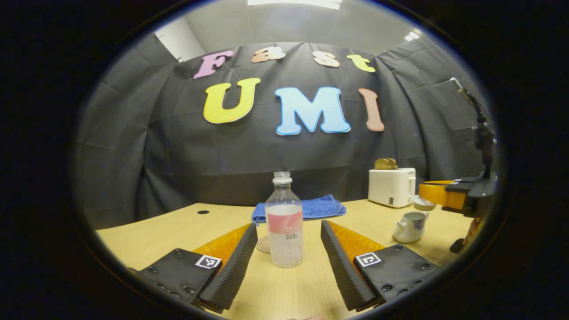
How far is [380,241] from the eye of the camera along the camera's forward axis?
22.8 cm

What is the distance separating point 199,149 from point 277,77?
0.642 metres

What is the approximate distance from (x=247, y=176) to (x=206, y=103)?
559 millimetres

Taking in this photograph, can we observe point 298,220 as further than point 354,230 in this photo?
No

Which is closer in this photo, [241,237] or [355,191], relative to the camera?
[241,237]

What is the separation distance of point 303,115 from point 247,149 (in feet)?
1.096

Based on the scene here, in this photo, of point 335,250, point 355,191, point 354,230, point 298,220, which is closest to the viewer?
point 335,250

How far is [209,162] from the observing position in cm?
66.4

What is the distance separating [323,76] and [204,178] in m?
0.955

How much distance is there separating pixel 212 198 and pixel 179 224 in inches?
12.24

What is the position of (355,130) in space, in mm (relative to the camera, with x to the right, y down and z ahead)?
(362, -190, 663)

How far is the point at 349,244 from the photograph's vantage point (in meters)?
0.090

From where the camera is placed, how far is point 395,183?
41.9 cm

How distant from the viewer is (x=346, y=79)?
2.250 feet

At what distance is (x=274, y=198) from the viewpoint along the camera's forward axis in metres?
0.213

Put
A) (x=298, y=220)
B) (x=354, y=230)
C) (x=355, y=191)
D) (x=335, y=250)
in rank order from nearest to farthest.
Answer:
(x=335, y=250) → (x=298, y=220) → (x=354, y=230) → (x=355, y=191)

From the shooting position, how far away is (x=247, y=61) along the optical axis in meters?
0.723

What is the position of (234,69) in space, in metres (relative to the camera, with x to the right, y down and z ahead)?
(-0.345, -0.711, 0.716)

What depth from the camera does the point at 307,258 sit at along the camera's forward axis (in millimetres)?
224

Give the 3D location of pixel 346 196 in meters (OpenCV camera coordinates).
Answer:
(0.301, 0.196, 0.651)

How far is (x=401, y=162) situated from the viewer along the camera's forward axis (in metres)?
0.667

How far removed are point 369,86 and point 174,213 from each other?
1.367 metres
